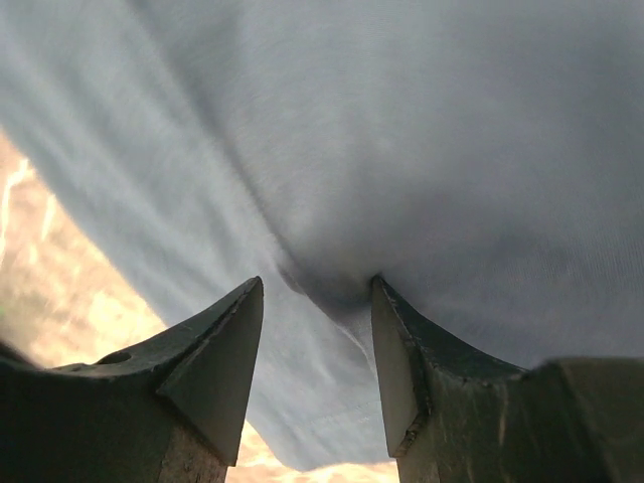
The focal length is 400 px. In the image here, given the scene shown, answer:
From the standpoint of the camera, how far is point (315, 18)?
0.113 meters

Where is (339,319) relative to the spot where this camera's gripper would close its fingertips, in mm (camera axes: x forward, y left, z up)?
(21, -9, -16)

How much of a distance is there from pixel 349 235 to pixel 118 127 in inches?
4.37

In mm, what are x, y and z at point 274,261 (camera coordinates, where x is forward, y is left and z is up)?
(172, 24, -9)

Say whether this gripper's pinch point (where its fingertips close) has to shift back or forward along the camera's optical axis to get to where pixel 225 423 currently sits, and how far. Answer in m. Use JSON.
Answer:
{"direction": "back", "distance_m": 0.048}

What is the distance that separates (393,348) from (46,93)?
0.181m

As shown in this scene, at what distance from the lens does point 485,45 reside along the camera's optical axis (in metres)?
0.099

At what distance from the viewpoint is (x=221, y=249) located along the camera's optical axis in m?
0.182

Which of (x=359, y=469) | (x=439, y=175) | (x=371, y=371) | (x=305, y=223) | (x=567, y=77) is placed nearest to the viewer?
(x=567, y=77)

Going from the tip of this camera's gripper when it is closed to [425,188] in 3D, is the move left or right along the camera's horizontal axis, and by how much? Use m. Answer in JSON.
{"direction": "right", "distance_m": 0.036}

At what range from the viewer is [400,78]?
0.112 meters

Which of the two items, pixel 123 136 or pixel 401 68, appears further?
pixel 123 136

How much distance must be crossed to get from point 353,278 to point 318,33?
0.284 ft

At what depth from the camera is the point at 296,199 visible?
0.494 ft

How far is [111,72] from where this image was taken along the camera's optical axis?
0.508 feet

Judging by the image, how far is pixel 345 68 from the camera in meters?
0.118

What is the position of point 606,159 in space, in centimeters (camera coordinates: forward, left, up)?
(10.1, -7.1, 2.1)

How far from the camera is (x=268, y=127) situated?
0.462 ft

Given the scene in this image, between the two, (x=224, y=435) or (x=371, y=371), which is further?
(x=371, y=371)

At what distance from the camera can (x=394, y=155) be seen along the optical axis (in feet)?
0.410

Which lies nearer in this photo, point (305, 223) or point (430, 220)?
point (430, 220)

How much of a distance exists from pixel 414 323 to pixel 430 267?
0.045m

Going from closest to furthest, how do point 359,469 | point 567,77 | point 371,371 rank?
1. point 567,77
2. point 371,371
3. point 359,469

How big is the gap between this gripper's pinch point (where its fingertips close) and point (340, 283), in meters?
0.014

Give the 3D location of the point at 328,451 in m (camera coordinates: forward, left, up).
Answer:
(0.226, 0.001, -0.122)

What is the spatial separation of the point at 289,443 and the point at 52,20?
242mm

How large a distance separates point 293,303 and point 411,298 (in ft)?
0.185
